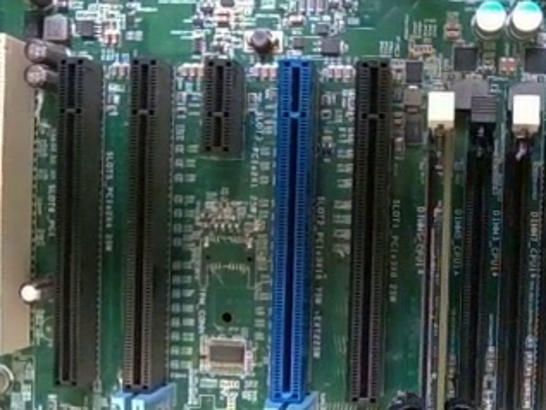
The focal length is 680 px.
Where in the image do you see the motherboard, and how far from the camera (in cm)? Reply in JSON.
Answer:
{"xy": [226, 262], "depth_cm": 19.2}

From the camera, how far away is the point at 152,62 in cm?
18.9

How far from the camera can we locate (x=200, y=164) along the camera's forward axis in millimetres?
195

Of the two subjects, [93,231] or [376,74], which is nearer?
[376,74]

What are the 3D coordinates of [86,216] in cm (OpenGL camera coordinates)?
(-5.0, -0.3, -19.6)

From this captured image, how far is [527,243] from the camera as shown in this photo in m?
0.17

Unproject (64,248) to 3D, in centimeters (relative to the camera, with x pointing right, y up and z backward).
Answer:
(-5.5, -1.2, -19.2)

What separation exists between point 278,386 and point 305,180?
0.179 ft

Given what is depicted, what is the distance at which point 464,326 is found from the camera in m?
0.17

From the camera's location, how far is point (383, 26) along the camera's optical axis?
7.23 inches

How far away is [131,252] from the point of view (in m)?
0.19

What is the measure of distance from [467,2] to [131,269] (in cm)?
11.6

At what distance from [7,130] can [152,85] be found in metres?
0.04

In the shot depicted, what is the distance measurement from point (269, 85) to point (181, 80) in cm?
2.5

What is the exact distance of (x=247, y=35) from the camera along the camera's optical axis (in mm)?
192

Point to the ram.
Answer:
[440,262]

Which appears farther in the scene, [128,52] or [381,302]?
[128,52]

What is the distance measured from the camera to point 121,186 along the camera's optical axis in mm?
199
